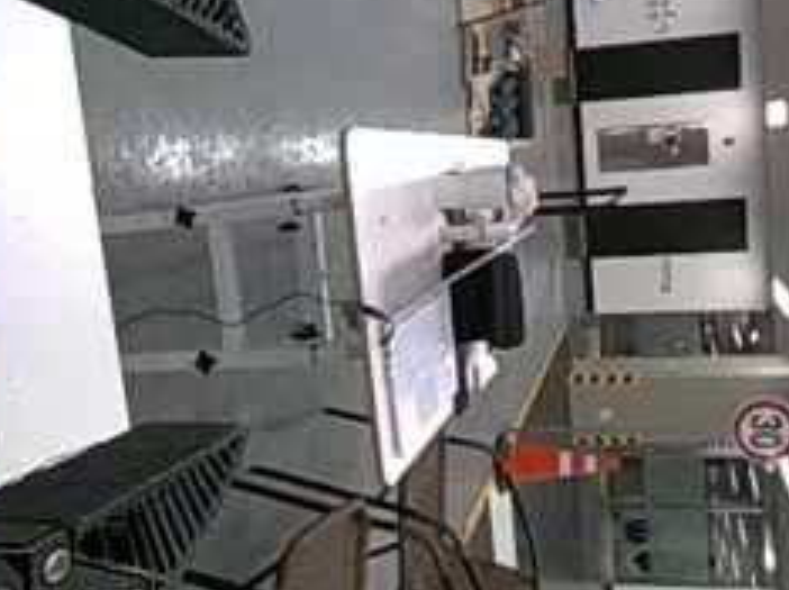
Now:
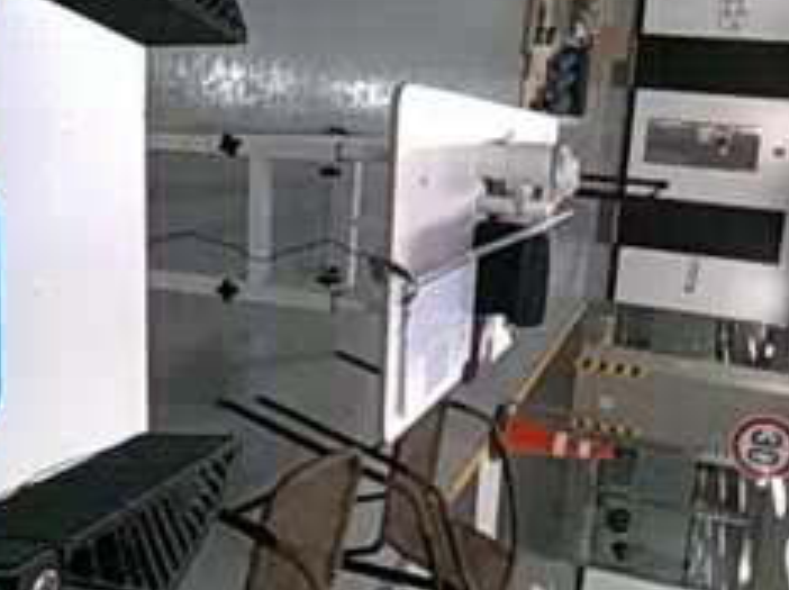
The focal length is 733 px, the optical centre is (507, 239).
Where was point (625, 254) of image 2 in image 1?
[597, 265]
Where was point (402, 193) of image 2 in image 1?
[364, 236]
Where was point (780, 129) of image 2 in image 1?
[726, 120]
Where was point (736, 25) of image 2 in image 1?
[666, 26]
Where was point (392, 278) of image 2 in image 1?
[368, 320]
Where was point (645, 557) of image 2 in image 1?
[670, 563]
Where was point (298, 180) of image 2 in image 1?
[259, 240]
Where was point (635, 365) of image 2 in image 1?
[626, 373]
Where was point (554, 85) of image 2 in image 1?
[499, 111]
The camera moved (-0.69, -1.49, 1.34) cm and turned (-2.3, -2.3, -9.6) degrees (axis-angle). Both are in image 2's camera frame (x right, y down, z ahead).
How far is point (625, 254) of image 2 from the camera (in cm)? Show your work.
In image 1: (597, 265)
Lens distortion: small
Corrected for the turn = (597, 265) rotated by (2.3, 2.3, 9.6) degrees = (624, 253)
Parallax in x = 624 - 625 = -1 px, too small to triangulate
Depth ≈ 879.6 cm
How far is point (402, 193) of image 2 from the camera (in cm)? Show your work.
In image 1: (364, 236)
Lens distortion: small
Corrected for the turn = (364, 236) rotated by (2.3, 2.3, 9.6) degrees = (399, 186)
Parallax in y = 186 - 193 = -7 px, too small to triangulate
Depth ≈ 116.9 cm
